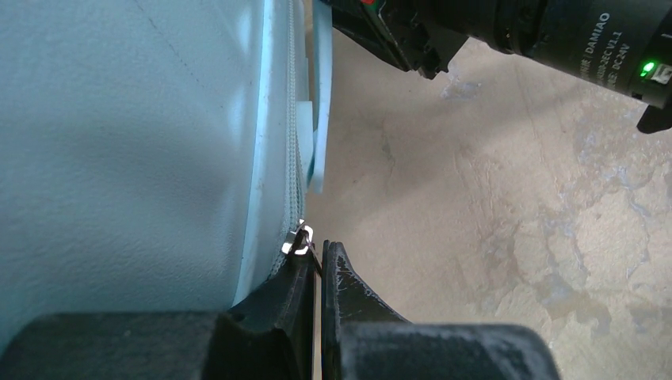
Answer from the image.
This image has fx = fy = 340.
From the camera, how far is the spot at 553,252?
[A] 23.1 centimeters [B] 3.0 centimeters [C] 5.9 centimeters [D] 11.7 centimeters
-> A
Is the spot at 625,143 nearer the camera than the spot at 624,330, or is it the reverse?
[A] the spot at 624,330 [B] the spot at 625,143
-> A
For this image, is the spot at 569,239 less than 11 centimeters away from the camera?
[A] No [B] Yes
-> A
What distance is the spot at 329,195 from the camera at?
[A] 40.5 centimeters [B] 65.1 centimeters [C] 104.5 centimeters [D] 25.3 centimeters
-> D
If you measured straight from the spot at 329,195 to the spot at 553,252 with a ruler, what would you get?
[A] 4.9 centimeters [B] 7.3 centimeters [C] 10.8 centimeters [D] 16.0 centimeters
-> D
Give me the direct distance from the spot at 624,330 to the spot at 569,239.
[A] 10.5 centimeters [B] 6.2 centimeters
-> B
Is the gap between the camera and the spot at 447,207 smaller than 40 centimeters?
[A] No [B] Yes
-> B
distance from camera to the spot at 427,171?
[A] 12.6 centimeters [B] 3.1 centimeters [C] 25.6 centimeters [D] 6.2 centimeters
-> C
